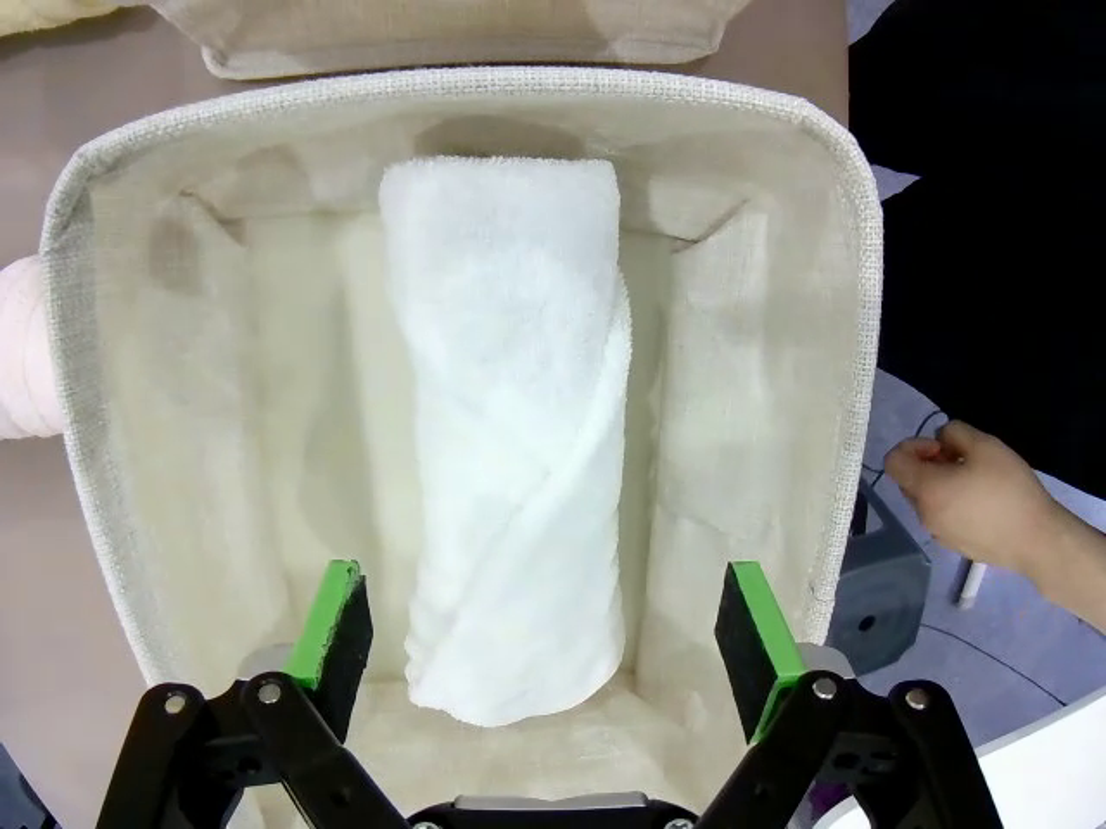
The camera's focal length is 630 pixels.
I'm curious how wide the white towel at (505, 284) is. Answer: 0.067 meters
